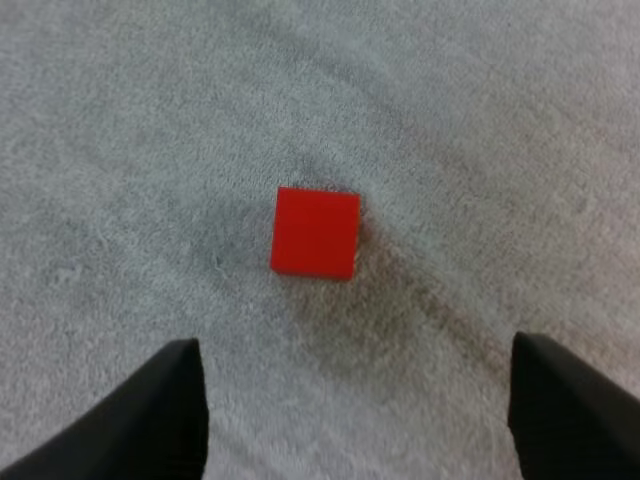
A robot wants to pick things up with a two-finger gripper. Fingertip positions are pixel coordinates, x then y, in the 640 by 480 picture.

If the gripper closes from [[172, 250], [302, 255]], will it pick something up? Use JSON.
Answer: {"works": false, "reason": "finger_hits_object"}

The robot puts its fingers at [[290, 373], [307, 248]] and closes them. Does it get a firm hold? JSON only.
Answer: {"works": false, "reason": "finger_hits_object"}

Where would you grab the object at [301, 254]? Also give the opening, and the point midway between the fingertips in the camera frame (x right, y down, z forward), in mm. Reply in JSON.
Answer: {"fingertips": [[254, 234], [374, 246]], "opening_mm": 62, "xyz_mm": [-7, -4, 312]}

